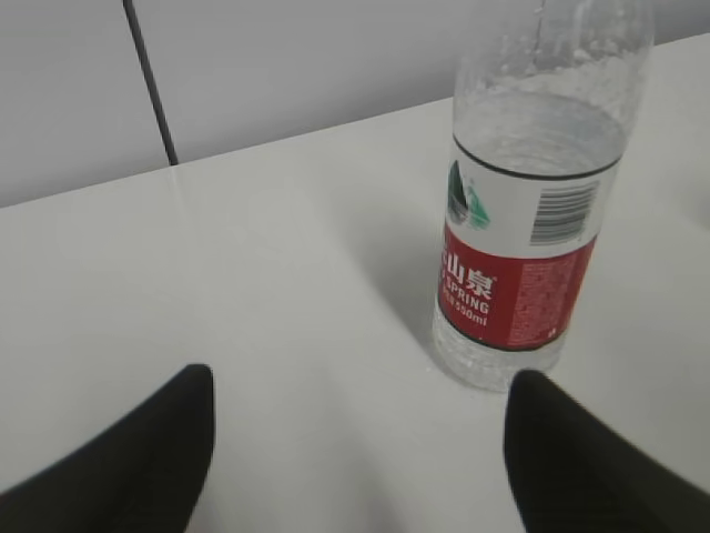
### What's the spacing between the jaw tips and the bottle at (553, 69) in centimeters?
12.0cm

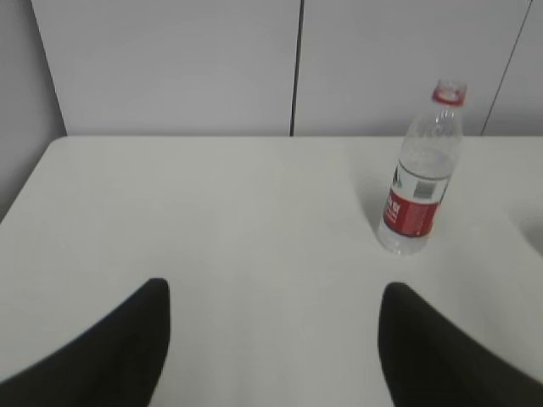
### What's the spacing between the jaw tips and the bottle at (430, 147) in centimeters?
38.3cm

